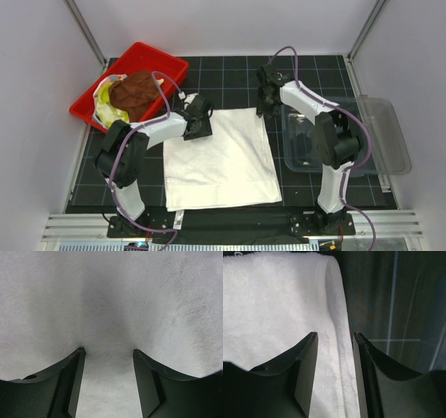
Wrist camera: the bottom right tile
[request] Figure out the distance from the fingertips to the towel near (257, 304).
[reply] ~8.9 cm.
